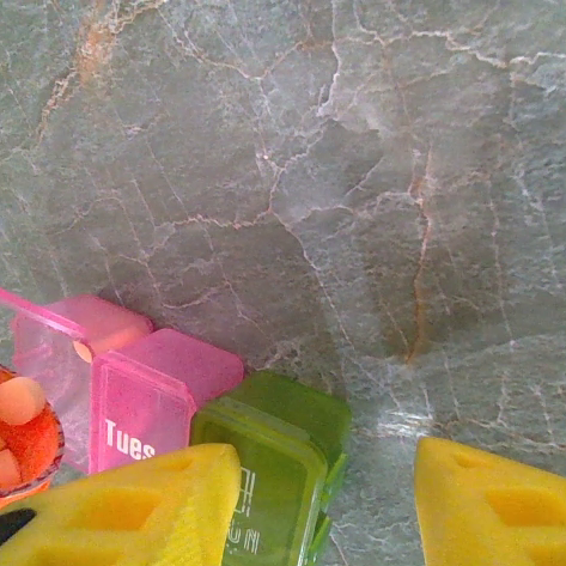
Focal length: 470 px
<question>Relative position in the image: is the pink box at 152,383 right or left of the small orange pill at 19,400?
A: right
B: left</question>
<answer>A</answer>
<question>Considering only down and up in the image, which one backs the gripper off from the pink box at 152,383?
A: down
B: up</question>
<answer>A</answer>
